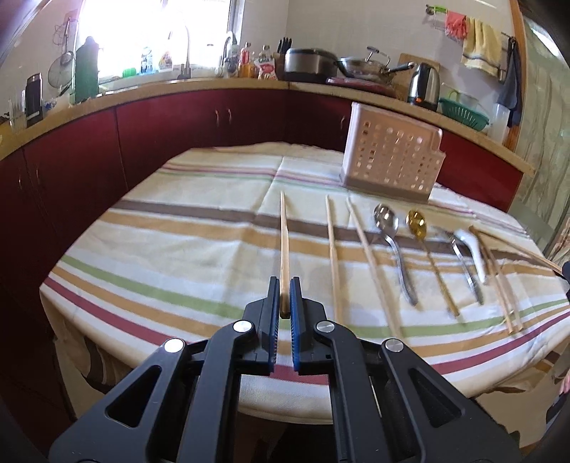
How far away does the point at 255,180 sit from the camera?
0.36 metres

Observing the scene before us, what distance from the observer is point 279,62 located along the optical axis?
1.05 m

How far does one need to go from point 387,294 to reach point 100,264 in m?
0.31

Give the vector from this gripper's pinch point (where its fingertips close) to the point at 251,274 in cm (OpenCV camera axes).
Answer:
(-3.1, 0.7, 7.0)

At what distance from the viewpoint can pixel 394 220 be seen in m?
0.28

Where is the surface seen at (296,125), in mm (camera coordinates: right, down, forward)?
(58, -513, 989)

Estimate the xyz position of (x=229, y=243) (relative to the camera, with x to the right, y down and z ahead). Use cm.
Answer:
(-6.0, 1.4, 23.1)

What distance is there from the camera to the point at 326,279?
0.20 meters

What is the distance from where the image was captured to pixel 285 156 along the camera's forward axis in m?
0.47

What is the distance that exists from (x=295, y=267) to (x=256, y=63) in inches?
51.38

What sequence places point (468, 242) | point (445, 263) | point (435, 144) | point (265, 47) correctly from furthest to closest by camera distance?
point (265, 47) > point (435, 144) > point (468, 242) > point (445, 263)

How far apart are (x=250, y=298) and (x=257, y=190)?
0.638 feet

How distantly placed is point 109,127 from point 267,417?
2.407ft

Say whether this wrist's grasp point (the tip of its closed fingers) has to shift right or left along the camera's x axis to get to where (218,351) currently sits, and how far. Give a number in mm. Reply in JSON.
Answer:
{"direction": "left", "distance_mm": 20}

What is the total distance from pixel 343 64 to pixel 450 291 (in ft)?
3.65

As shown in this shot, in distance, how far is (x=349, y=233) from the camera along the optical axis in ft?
0.87

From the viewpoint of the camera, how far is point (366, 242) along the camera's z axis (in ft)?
0.81

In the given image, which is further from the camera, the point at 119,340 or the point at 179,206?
the point at 179,206

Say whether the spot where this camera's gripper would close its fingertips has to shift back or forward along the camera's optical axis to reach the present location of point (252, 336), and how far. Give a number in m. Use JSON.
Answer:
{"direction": "back", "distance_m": 0.060}

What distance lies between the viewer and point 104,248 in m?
0.20

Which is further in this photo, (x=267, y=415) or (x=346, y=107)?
(x=346, y=107)

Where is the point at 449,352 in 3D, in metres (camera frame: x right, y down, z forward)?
(0.151, 0.113, 0.134)

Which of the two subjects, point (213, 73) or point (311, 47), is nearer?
point (213, 73)

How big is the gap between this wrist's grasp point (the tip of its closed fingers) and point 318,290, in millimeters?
72

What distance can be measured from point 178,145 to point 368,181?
63.7 centimetres

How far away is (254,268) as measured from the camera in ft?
0.68

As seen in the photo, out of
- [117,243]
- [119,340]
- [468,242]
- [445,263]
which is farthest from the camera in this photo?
[468,242]
